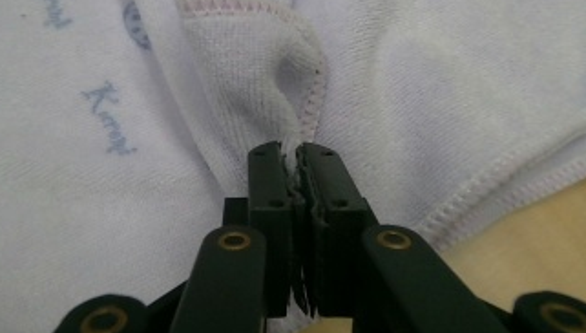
Tell which is farther away: pixel (30, 268) or pixel (320, 110).
a. pixel (30, 268)
b. pixel (320, 110)
b
Need depth of pixel (19, 139) from the camera.
a. 397 millimetres
b. 211 millimetres
c. 112 millimetres
d. 749 millimetres
c
Range to pixel (0, 79)?
a. 537 millimetres
b. 1118 millimetres
c. 124 millimetres
d. 258 millimetres
c
